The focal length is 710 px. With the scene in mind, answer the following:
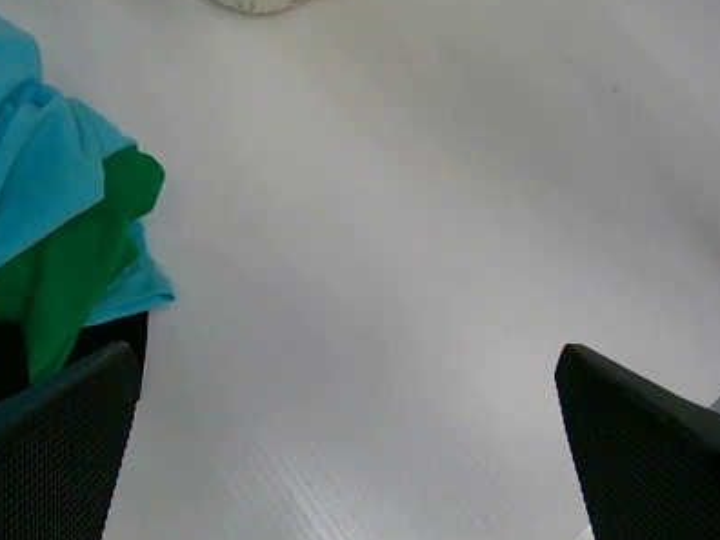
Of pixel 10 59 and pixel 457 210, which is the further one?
pixel 457 210

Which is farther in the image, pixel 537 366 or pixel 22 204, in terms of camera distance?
pixel 537 366

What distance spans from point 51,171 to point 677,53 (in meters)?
0.433

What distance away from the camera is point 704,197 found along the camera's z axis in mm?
459

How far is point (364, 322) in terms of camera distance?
0.374 metres

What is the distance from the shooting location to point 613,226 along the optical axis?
0.433 m

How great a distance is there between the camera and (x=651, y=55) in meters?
0.500

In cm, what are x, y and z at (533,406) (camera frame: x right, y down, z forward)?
(9.2, 7.2, 37.6)

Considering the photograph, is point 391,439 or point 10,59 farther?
point 391,439

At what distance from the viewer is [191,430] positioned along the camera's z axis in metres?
0.334

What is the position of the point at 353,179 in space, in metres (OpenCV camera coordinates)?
(-0.004, -0.052, 0.406)

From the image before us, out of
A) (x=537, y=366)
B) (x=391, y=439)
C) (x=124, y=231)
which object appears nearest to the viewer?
(x=124, y=231)

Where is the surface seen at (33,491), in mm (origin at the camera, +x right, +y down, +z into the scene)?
(-48, 33, 103)

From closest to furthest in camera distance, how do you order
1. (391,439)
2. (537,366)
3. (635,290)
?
(391,439)
(537,366)
(635,290)

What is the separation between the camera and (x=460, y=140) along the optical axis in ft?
1.422

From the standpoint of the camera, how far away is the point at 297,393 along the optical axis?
1.153ft

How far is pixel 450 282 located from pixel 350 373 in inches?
3.09

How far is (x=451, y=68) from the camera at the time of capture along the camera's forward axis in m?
0.454

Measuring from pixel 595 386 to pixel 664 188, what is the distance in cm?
36.4

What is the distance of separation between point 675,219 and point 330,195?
0.221 m

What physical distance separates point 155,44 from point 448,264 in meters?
0.213

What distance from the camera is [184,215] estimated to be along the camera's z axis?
375mm

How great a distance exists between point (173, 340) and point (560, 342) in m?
0.209
